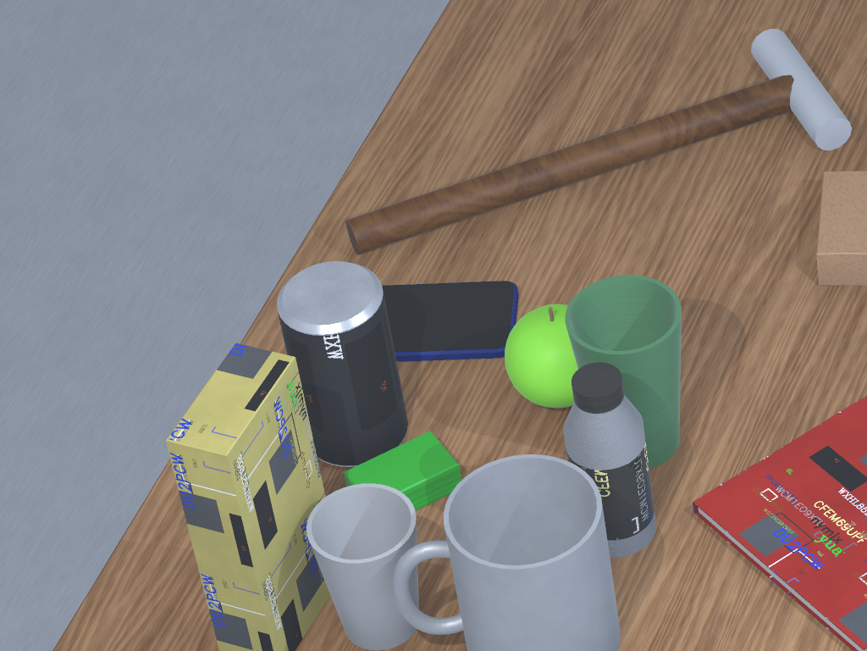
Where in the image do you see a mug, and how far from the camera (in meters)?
(521, 531), 2.119 meters

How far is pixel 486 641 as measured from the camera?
207.0cm

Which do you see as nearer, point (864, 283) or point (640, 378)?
point (640, 378)

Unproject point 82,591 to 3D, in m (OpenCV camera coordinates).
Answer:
(-0.314, 0.238, 3.194)

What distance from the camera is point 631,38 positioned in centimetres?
253.2

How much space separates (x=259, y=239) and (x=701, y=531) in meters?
1.41

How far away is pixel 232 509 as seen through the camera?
203.4 centimetres

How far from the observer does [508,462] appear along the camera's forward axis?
6.822ft

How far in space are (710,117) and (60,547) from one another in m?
1.03

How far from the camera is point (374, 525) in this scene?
2.13 meters

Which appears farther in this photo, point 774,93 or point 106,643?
point 774,93

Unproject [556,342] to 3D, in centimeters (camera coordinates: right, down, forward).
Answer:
(7.7, 1.1, 222.4)

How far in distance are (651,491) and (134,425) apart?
126.1cm

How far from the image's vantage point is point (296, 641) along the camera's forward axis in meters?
2.14

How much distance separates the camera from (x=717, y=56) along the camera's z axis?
2.50m

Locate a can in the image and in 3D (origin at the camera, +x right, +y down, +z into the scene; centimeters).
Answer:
(344,361), at (-5.5, 2.2, 218.3)

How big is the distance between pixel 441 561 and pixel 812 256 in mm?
347

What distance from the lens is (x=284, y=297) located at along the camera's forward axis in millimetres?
2191

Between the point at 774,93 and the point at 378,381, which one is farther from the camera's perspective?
the point at 774,93
